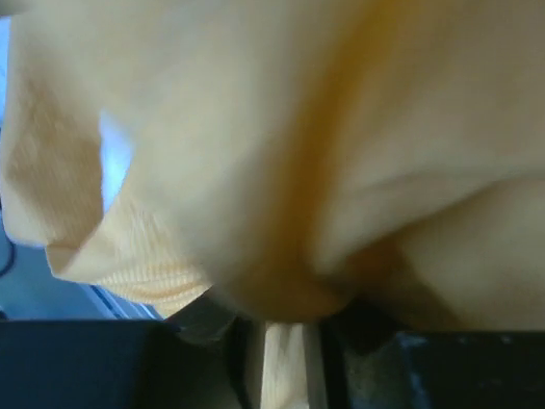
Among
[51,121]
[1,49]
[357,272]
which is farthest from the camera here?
[1,49]

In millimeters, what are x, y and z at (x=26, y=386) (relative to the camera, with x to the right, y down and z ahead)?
(-19, 14, 32)

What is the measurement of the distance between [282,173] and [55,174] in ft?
0.509

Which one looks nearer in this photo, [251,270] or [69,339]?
[69,339]

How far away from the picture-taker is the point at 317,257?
0.093 m

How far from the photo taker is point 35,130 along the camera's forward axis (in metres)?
0.199

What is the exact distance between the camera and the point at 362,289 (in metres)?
0.095

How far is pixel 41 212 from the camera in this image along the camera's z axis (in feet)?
0.662

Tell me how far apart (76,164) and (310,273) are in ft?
0.510

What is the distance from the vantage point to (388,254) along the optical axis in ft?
0.302

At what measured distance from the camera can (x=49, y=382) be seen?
0.032 meters

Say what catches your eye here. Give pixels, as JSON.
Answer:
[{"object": "orange pillowcase", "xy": [363, 135]}]

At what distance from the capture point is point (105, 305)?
41.7cm

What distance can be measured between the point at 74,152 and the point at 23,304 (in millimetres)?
559

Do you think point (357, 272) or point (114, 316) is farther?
point (114, 316)

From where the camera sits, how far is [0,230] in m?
0.529

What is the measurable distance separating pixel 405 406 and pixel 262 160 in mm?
65

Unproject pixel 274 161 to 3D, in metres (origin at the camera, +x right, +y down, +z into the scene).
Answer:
(0.000, -0.009, 0.091)
